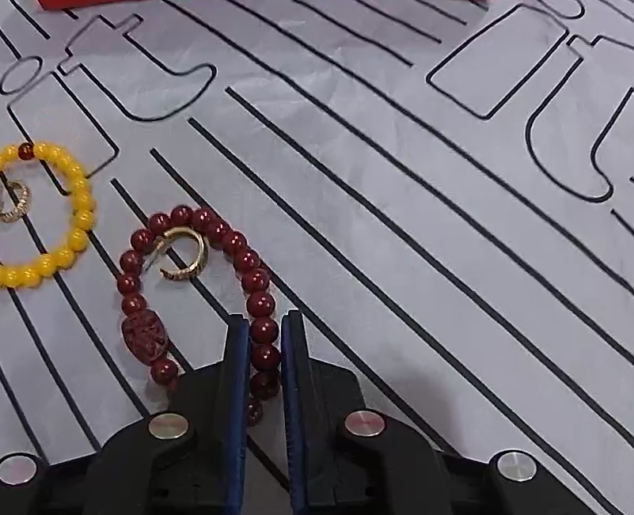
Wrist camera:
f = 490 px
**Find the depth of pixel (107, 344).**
14.0 centimetres

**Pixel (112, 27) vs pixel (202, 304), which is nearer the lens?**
Pixel (202, 304)

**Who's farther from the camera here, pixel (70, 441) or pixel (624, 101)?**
Pixel (624, 101)

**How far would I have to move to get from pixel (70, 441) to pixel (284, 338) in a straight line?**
7.6 centimetres

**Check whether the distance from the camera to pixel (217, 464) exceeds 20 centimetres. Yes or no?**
No

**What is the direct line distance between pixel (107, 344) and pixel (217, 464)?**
8.1 centimetres

